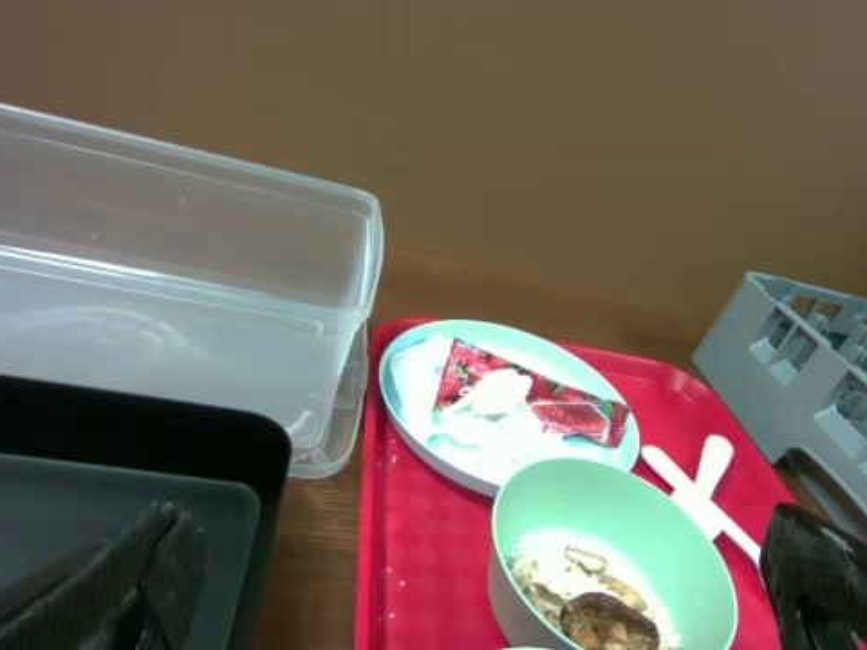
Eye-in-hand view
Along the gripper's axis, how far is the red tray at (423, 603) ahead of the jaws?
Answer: 0.12 m
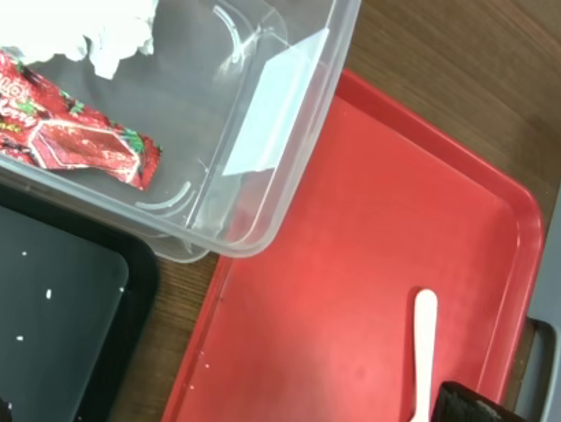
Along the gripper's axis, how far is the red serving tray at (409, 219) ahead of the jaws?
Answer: 0.27 m
